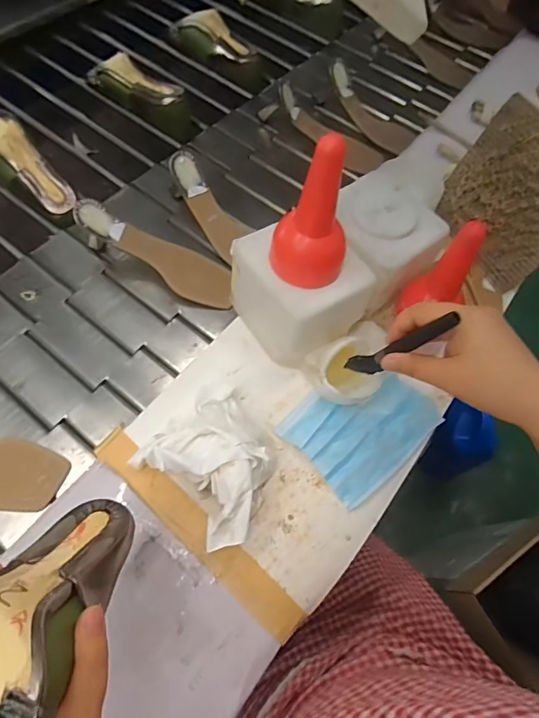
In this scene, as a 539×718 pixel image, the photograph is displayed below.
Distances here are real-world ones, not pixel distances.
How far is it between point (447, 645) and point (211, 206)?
2.015 feet

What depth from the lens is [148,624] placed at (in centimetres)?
38.3

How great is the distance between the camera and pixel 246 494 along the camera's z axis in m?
0.39

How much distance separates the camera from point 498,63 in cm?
82.1

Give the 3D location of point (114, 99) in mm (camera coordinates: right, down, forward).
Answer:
(-266, -445, 757)

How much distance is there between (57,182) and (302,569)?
605mm

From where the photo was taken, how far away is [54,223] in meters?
0.63

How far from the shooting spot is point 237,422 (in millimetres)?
440

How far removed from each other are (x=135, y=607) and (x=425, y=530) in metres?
0.96

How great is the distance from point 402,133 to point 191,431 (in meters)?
0.64

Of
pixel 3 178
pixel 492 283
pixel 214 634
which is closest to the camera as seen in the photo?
pixel 214 634

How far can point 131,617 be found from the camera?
38.3 centimetres

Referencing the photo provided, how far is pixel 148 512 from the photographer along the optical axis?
1.368ft

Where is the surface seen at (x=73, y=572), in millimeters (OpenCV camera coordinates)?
(-124, 136, 279)

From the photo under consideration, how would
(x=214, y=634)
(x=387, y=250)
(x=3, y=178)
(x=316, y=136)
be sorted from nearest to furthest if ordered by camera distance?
(x=214, y=634), (x=387, y=250), (x=3, y=178), (x=316, y=136)

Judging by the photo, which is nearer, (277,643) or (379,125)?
(277,643)

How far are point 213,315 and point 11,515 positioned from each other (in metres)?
0.32

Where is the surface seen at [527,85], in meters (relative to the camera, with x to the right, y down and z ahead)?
(0.443, -0.469, 0.756)

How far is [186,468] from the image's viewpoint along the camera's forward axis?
1.306 ft

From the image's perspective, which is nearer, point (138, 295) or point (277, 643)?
point (277, 643)

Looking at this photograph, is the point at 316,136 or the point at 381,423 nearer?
the point at 381,423

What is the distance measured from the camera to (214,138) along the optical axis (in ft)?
2.47

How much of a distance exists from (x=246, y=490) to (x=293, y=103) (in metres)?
0.64
